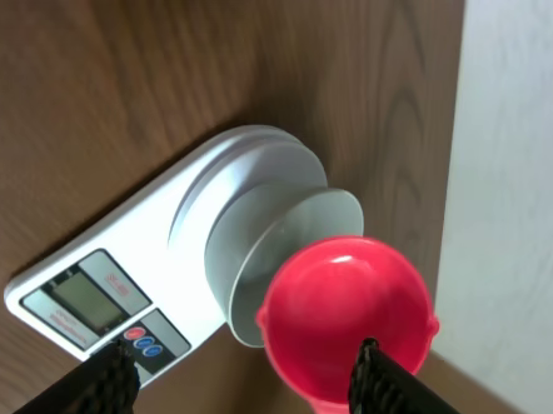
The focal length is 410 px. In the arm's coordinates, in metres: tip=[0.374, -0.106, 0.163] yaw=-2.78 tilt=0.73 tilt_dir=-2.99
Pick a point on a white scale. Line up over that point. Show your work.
White scale: at (116, 287)
Where the gripper would land: (21, 146)
Error right in the image ≈ 0.025 m
Error up in the image ≈ -0.096 m
Image right, in the arm's axes = (cos(yaw), sin(yaw)) = (cos(-2.78), sin(-2.78)) = (-0.935, -0.354)
Image up, in the arm's axes = (-sin(yaw), cos(yaw)) = (0.354, -0.935)
Move = error right × image right + error up × image up = 0.025 × (-0.935, -0.354) + (-0.096) × (0.354, -0.935) = (-0.057, 0.081) m
New position = tip + move = (0.374, -0.106) + (-0.057, 0.081) = (0.317, -0.025) m
Length of the move = √((-0.057)² + 0.081²) = 0.099 m
Lined up before the move (within 0.02 m)? 0.099 ≥ 0.02, so no
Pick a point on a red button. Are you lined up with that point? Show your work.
Red button: at (136, 332)
Where the gripper would land: (21, 146)
Error right in the image ≈ 0.032 m
Error up in the image ≈ -0.145 m
Image right, in the arm's axes = (cos(yaw), sin(yaw)) = (cos(-2.78), sin(-2.78)) = (-0.935, -0.354)
Image up, in the arm's axes = (-sin(yaw), cos(yaw)) = (0.354, -0.935)
Move = error right × image right + error up × image up = 0.032 × (-0.935, -0.354) + (-0.145) × (0.354, -0.935) = (-0.081, 0.124) m
New position = tip + move = (0.374, -0.106) + (-0.081, 0.124) = (0.293, 0.018) m
Length of the move = √((-0.081)² + 0.124²) = 0.148 m
Lined up (within 0.02 m)? 0.148 ≥ 0.02, so no
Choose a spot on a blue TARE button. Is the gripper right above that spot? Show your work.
Blue TARE button: at (153, 350)
Where the gripper would land: (21, 146)
Error right in the image ≈ 0.042 m
Error up in the image ≈ -0.173 m
Image right, in the arm's axes = (cos(yaw), sin(yaw)) = (cos(-2.78), sin(-2.78)) = (-0.935, -0.354)
Image up, in the arm's axes = (-sin(yaw), cos(yaw)) = (0.354, -0.935)
Move = error right × image right + error up × image up = 0.042 × (-0.935, -0.354) + (-0.173) × (0.354, -0.935) = (-0.101, 0.147) m
New position = tip + move = (0.374, -0.106) + (-0.101, 0.147) = (0.273, 0.041) m
Length of the move = √((-0.101)² + 0.147²) = 0.178 m
Lined up (within 0.02 m)? 0.178 ≥ 0.02, so no
